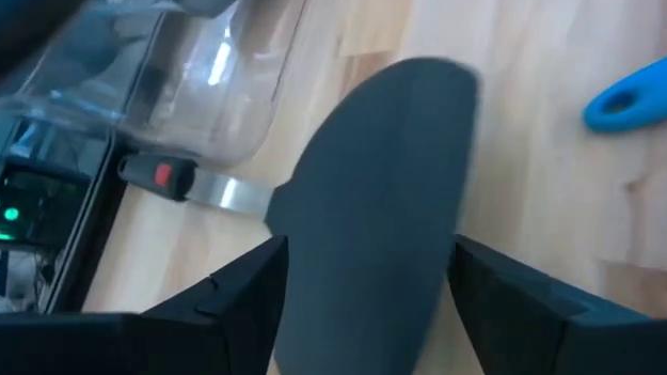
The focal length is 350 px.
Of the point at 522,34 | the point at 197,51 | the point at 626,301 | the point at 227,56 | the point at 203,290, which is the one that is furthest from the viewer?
the point at 197,51

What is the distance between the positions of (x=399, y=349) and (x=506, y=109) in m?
0.098

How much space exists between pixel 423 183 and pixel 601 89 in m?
0.074

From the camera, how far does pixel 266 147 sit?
207mm

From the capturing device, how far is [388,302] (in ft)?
0.348

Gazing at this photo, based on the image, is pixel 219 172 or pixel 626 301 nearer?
pixel 626 301

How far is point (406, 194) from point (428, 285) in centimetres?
2.9

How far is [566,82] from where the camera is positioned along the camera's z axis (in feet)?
0.410

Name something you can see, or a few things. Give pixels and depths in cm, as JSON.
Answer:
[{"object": "blade", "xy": [390, 155], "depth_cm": 12.2}]

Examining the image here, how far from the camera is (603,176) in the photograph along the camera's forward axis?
11.0cm

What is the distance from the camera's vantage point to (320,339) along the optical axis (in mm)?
125

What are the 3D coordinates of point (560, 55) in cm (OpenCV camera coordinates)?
(8.6, -5.0, 12.9)

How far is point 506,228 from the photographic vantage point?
0.401ft

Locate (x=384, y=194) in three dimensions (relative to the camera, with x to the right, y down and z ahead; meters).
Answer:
(0.018, 0.003, 0.118)

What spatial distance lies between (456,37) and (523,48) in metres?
0.030

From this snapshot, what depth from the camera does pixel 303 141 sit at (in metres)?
0.191

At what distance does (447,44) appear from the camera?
0.158 metres

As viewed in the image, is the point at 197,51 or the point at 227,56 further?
the point at 197,51
